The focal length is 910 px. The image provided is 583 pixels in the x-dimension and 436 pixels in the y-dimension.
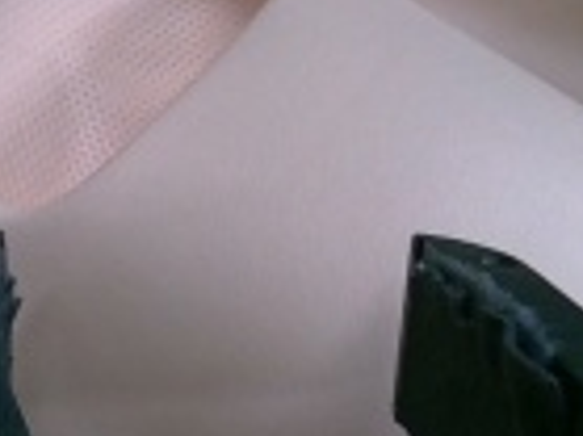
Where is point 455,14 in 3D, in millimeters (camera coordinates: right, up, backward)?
(36, 47, -227)

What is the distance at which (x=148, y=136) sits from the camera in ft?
0.452

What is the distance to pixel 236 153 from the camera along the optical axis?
0.139 m

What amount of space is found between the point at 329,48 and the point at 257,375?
55 millimetres

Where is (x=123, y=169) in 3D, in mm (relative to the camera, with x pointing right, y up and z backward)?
(-25, 7, -135)

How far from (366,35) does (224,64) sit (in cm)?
2.5

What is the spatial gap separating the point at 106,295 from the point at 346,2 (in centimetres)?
6.5

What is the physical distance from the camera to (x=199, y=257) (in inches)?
5.20

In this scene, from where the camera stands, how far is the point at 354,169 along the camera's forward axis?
139 mm

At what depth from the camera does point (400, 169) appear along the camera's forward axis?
5.50 inches

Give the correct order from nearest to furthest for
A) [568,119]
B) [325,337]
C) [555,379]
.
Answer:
[555,379]
[325,337]
[568,119]

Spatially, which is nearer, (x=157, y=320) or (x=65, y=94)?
(x=157, y=320)

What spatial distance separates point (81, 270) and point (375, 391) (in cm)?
4.5

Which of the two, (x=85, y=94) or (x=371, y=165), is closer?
(x=371, y=165)

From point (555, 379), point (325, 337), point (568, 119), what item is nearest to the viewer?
point (555, 379)

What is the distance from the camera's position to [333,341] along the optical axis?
0.129m

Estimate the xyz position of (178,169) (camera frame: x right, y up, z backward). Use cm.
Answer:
(-1.7, 0.7, -13.6)

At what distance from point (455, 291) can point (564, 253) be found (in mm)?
44

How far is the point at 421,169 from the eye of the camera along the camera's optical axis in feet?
0.459

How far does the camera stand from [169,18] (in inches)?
7.31

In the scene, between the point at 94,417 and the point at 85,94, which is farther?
the point at 85,94

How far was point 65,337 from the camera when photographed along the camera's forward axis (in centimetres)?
13.3
